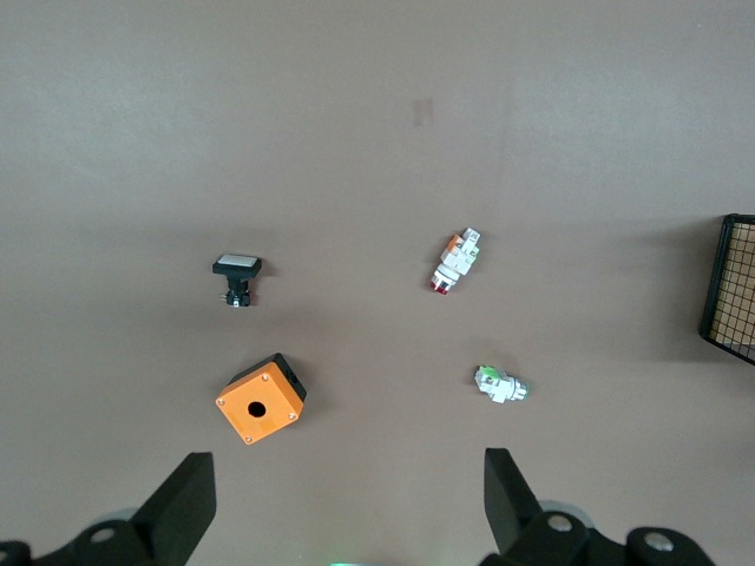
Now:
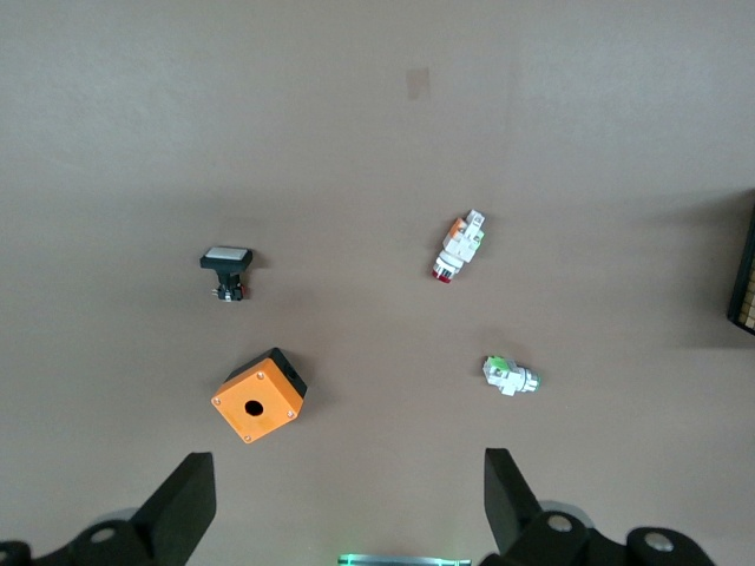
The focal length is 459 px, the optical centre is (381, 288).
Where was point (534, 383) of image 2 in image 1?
[523, 392]
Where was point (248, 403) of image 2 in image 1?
[251, 405]
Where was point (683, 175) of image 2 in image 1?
[658, 202]
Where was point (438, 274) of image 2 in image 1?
[436, 285]
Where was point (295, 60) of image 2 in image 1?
[311, 86]
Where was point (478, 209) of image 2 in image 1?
[474, 227]
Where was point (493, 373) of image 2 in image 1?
[485, 381]
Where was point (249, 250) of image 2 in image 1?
[259, 259]
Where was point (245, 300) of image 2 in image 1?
[252, 306]
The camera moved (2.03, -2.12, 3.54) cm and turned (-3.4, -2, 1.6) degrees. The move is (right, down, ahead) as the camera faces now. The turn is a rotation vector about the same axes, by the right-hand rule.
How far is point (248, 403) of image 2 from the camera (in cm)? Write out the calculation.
Same point in image 1: (251, 405)
Lens distortion: small
Without the rotation = (251, 405) rotated by (3.4, 2, -1.6) degrees = (273, 379)
Disparity in x = 273 − 248 = 25 px
Pixels from centre = 273 − 381 = -108 px
Depth = (focal length × move right − pixels from centre × move ahead) / disparity = (459 × 2.03 − (-108) × 3.54) / 25 = (931.77 − (-382.32)) / 25 = 1314.09 / 25 = 52.6 cm
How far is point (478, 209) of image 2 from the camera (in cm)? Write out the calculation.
Same point in image 1: (474, 227)
Lens distortion: small
Without the rotation = (474, 227) rotated by (3.4, 2, -1.6) degrees = (490, 196)
Disparity in y = 196 − 209 = -13 px
Pixels from centre = 196 − 288 = -92 px
Depth = (focal length × move down − pixels from centre × move ahead) / disparity = (459 × (-2.12) − (-92) × 3.54) / (-13) = (-973.08 − (-325.68)) / (-13) = -647.4 / (-13) = 49.8 cm
